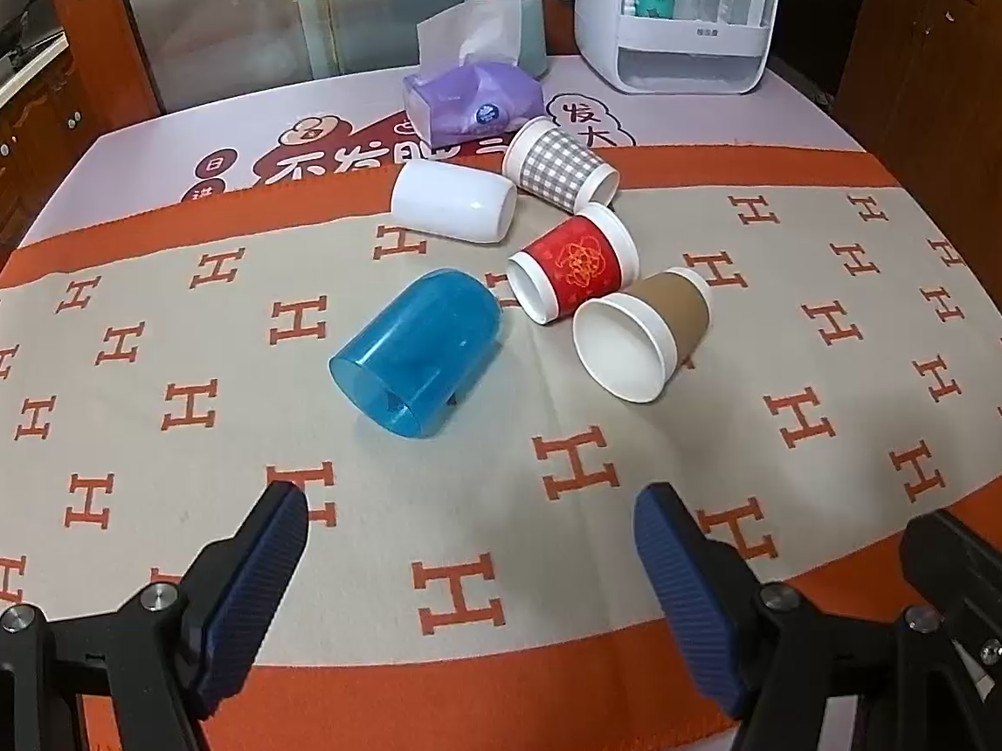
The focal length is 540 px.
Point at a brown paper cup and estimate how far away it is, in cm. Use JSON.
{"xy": [635, 334], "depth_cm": 34.8}
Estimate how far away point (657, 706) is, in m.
0.246
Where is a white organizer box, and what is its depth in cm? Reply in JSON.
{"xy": [640, 54], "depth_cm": 64.2}
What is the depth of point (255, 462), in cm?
35.7
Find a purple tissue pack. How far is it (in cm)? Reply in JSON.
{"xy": [480, 97], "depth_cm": 57.4}
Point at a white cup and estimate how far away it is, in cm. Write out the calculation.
Position in the image: (445, 200)
Edge pixels: (446, 236), (461, 167)
Size in pixels = √((461 − 446)² + (236 − 167)²) = 71 px
True size ≈ 6.4 cm
Depth = focal length × true size / size in pixels = 540 × 6.4 / 71 = 48.7 cm
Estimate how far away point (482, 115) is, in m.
0.579
